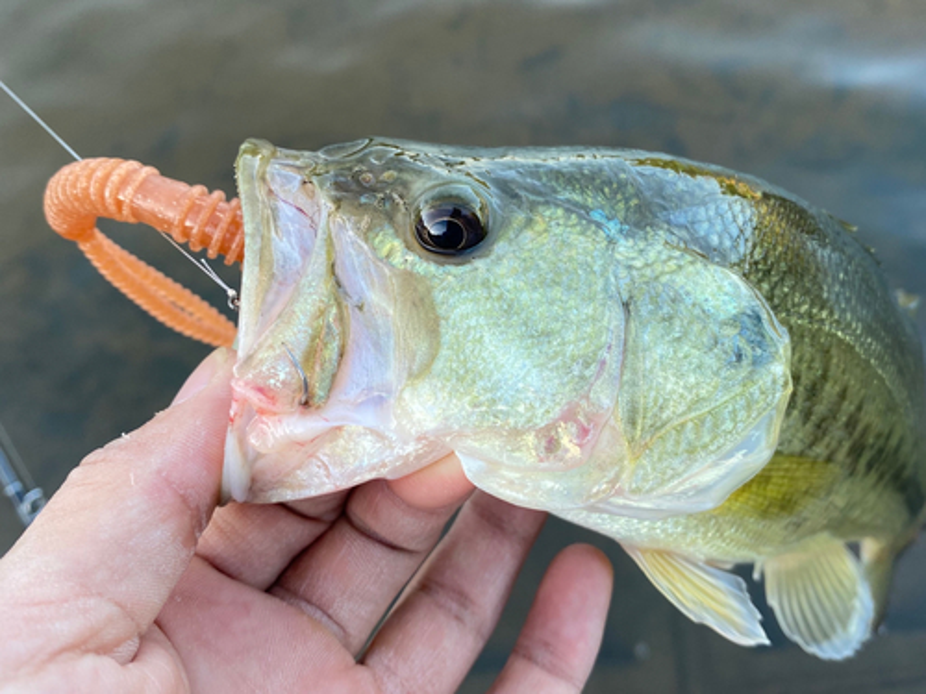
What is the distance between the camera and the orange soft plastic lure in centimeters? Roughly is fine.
14 cm
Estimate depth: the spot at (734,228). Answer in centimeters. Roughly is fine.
16 cm
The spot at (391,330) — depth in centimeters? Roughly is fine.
13 cm
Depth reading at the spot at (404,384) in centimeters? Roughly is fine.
14 cm
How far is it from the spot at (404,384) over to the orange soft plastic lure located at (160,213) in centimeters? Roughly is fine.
5 cm
